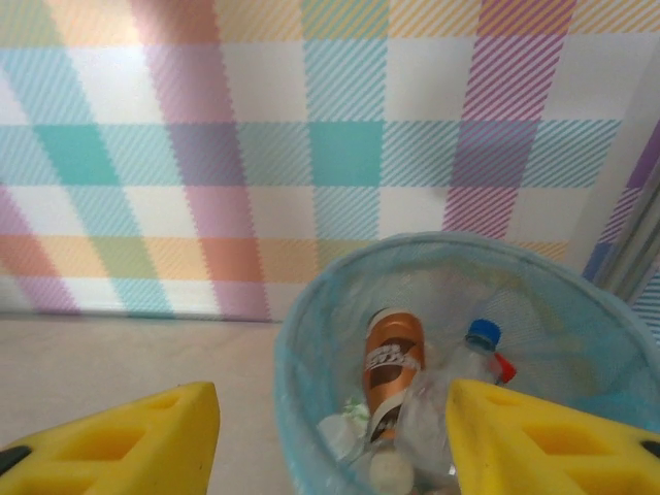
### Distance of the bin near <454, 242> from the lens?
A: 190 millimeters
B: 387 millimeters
B

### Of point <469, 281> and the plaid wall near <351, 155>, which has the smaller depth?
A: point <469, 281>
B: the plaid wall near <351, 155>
A

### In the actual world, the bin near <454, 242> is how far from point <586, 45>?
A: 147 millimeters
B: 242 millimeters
B

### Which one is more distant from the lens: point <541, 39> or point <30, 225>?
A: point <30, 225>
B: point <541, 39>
A

